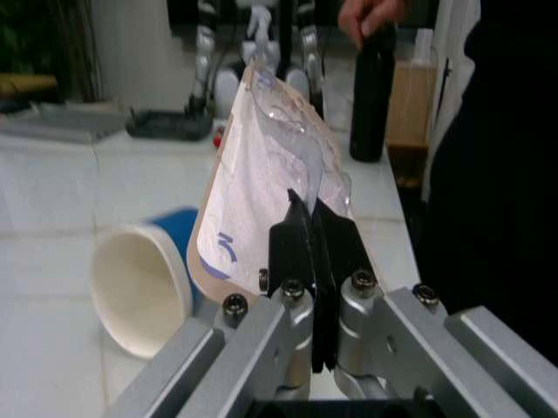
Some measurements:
> Can you tell how far the wrapper located at [261, 170] is from the camera, in mm? Return JSON.
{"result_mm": 165}
> Can you tell how far the spot at [372, 49] is from the camera, in mm? Return JSON.
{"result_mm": 527}
> Can you tell how far the spot at [75, 29] is from the camera, in mm? Return JSON.
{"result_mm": 2362}
> Can you tell how far the spot at [77, 151] is from the camera, in mm? Return JSON.
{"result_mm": 645}
> Can you tell how far the spot at [167, 117] is from the camera, in mm? Return JSON.
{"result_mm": 723}
> Can you tell how far the spot at [251, 183] is from the camera, in mm? Return JSON.
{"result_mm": 164}
> How far is the spot at [280, 204] from where the picture was taken, in mm? Return JSON.
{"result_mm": 157}
> What's the camera's distance to the spot at [138, 360], in mm? Return JSON.
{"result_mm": 252}
